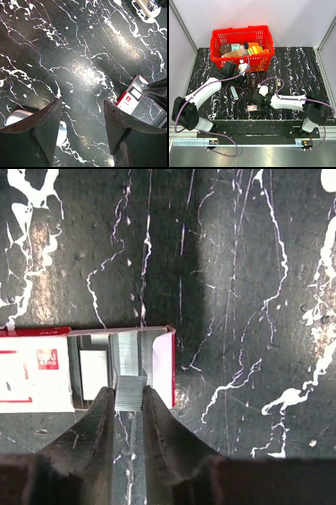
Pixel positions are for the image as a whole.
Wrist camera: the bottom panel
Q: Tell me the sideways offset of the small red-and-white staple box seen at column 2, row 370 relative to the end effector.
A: Left by 0.060 metres.
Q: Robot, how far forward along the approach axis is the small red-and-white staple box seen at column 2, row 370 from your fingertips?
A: 0.018 metres.
